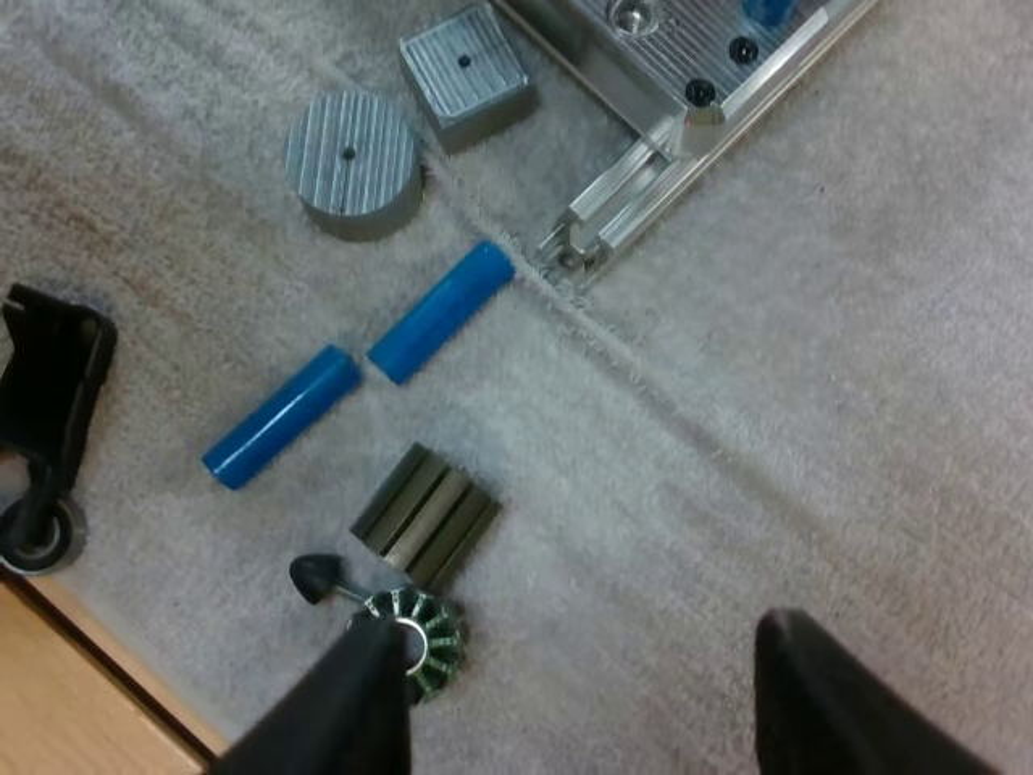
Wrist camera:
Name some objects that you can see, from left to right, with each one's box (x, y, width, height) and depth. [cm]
1. black bracket with roller: [0, 284, 118, 291], 36.6 cm
2. blue cylinder: [203, 346, 159, 143], 36.7 cm
3. ribbed metal block: [284, 92, 139, 149], 36.8 cm
4. ribbed metal block: [352, 444, 147, 149], 33.7 cm
5. green metal gear: [363, 588, 102, 116], 33.0 cm
6. blue cylinder: [368, 242, 147, 142], 37.1 cm
7. square metal block: [400, 3, 134, 150], 37.1 cm
8. metal tray: [496, 0, 382, 284], 34.2 cm

